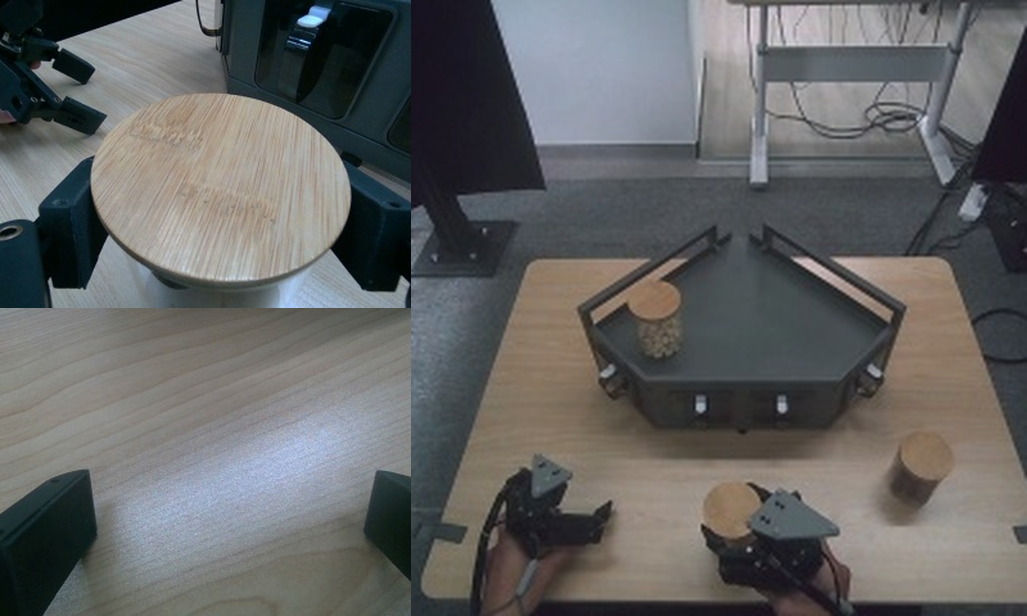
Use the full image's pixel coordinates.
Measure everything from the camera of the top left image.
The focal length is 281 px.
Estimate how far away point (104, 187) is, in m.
0.069
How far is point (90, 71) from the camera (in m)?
0.269
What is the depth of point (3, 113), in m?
0.190
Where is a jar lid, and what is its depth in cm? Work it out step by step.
Pixel: (221, 186)
Edges: (92, 174), (349, 208)
Apparent span = √((349 − 92)² + (208 − 174)²) = 259 px
Actual span ≈ 6.4 cm
Depth = focal length × actual span / apparent span = 281 × 6.4 / 259 = 6.9 cm
